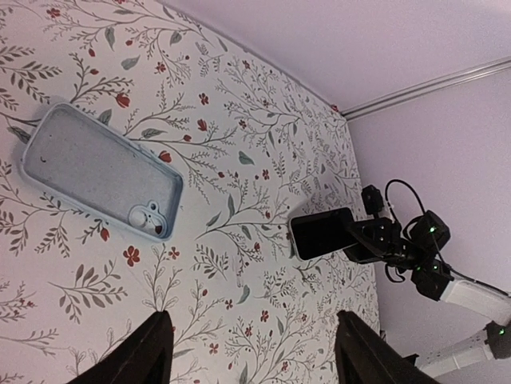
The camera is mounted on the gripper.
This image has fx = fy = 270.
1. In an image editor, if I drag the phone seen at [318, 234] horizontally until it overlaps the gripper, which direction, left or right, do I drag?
Left
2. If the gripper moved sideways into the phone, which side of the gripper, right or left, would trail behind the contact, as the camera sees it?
Left
